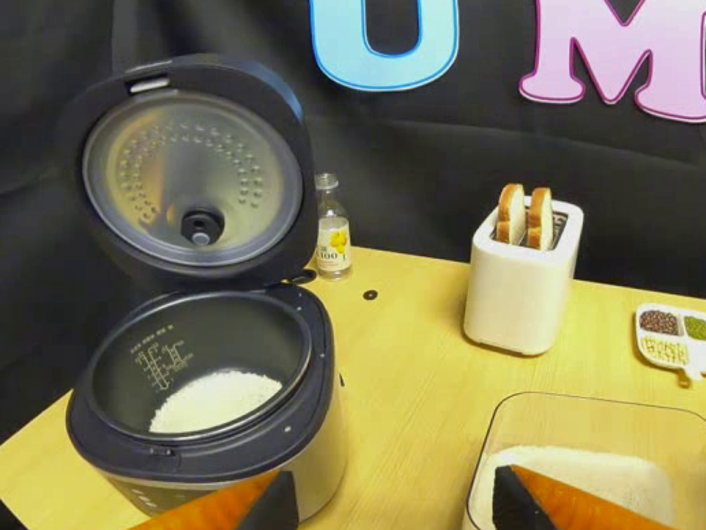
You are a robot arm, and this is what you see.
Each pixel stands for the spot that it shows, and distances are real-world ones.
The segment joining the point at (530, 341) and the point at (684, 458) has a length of 265 mm.
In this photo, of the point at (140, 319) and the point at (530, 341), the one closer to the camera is the point at (140, 319).
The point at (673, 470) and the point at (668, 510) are 58 mm apart.
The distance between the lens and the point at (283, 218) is 406 mm.
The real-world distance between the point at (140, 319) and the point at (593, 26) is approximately 816 mm.
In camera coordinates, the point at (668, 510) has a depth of 276 mm.
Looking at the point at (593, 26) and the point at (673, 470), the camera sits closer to the point at (673, 470).
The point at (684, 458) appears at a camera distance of 315 mm.
